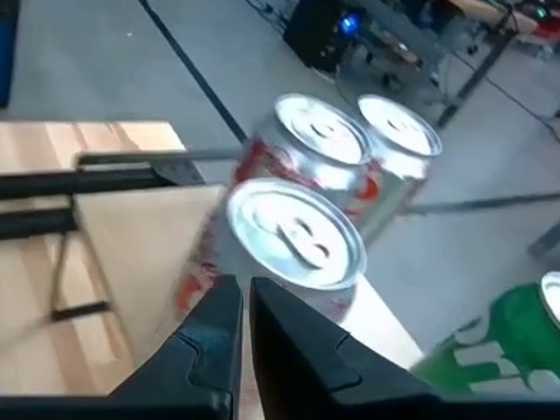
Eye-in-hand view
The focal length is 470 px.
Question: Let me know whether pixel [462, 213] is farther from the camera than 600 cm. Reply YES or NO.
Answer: NO.

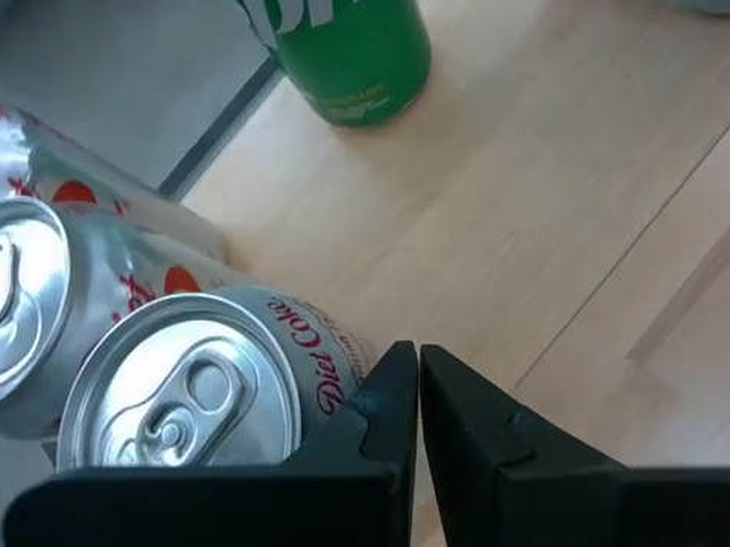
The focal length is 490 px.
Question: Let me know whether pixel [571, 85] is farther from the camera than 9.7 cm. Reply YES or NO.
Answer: YES.

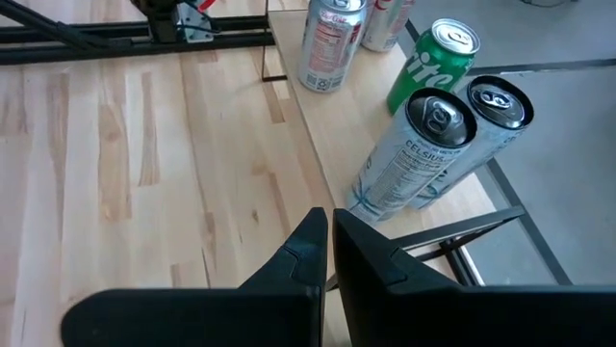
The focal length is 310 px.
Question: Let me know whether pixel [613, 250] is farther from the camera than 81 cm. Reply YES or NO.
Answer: YES.

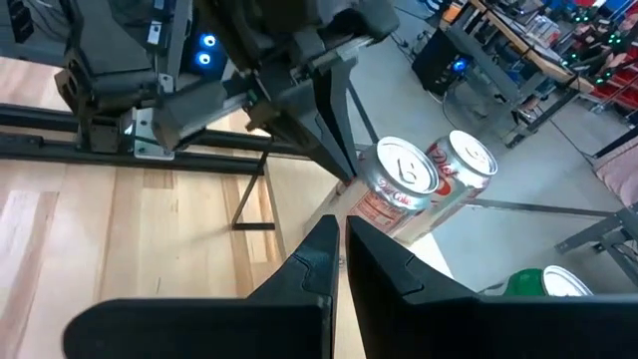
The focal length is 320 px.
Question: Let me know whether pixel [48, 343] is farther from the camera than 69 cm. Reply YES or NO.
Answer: NO.

